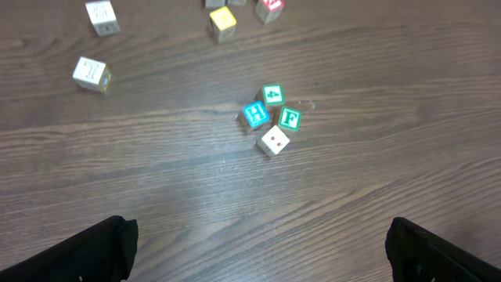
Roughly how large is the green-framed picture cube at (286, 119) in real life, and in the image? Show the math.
True size: about 3.8 cm
Endpoints: (274, 116), (300, 124)
Size in pixels = sqrt((300 - 274)^2 + (124 - 116)^2) = 27 px
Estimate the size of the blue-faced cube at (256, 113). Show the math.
True size: about 4.1 cm
Endpoints: (240, 122), (266, 109)
Size in pixels = sqrt((266 - 240)^2 + (122 - 109)^2) = 29 px
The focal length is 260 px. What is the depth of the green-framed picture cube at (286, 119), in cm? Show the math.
Depth = focal length * true size / size in pixels = 260 * 3.8 / 27 = 36.6 cm
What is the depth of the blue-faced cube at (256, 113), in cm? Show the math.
Depth = focal length * true size / size in pixels = 260 * 4.1 / 29 = 36.8 cm
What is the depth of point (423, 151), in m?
0.44
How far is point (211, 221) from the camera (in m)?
0.34
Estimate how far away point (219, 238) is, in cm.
33.8
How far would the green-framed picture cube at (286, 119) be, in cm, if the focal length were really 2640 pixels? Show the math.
Depth = focal length * true size / size in pixels = 2640 * 3.8 / 27 = 371.6 cm
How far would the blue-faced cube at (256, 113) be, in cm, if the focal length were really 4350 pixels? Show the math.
Depth = focal length * true size / size in pixels = 4350 * 4.1 / 29 = 615.0 cm
